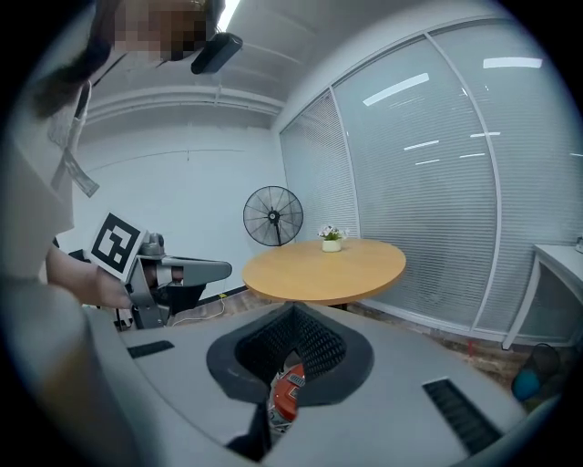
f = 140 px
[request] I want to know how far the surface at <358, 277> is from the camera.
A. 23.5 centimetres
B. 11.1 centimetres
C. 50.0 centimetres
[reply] C.
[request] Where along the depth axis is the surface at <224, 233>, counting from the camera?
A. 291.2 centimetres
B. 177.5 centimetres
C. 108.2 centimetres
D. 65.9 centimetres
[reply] B.
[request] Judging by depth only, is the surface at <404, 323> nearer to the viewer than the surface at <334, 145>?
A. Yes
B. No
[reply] A.
